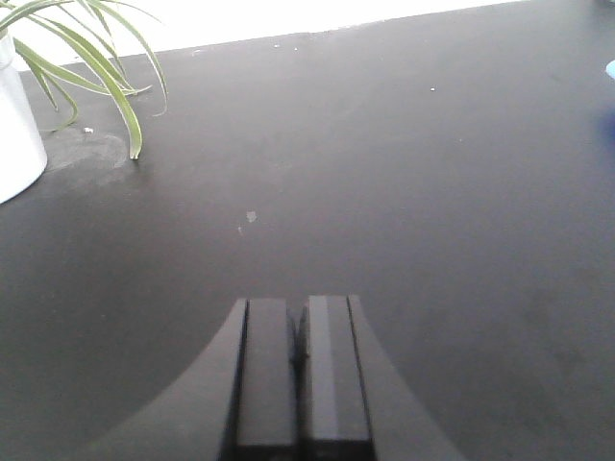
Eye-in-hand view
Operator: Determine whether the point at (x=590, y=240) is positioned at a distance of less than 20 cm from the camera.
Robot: no
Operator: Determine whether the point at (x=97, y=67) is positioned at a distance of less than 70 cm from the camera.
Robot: yes
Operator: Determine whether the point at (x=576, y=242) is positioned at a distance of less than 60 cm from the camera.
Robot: yes
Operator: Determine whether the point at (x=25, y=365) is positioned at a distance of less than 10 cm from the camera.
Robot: no
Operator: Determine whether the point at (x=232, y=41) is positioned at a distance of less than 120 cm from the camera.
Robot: yes
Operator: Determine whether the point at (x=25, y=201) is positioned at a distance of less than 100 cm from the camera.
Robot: yes
